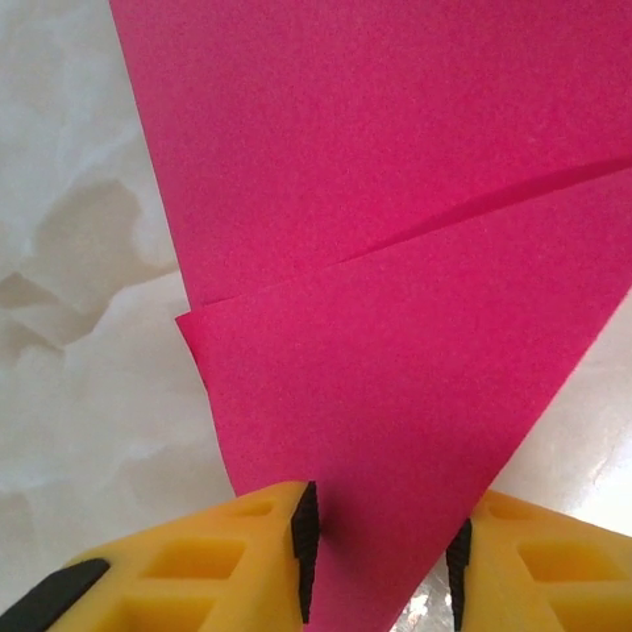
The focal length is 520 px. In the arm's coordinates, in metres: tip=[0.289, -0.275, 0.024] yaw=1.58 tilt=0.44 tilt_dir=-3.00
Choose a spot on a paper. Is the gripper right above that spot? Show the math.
Paper: pixel (423, 194)
Where the gripper would land: (382, 509)
Offset right in the picture ≈ 0.008 m
Offset up in the picture ≈ 0.058 m
Picture right, in the arm's axes = (cos(yaw), sin(yaw)) = (cos(1.58), sin(1.58)) = (-0.009, 1.000)
Picture up, in the arm's axes = (-sin(yaw), cos(yaw)) = (-1.000, -0.009)
Move = offset right × picture right + offset up × picture up = 0.008 × (-0.009, 1.000) + 0.058 × (-1.000, -0.009) = (-0.058, 0.007) m
New position = tip + move = (0.289, -0.275) + (-0.058, 0.007) = (0.231, -0.268) m
Distance to move = √((-0.058)² + 0.007²) = 0.058 m
Lined up (within 0.02 m)? 0.058 ≥ 0.02, so no
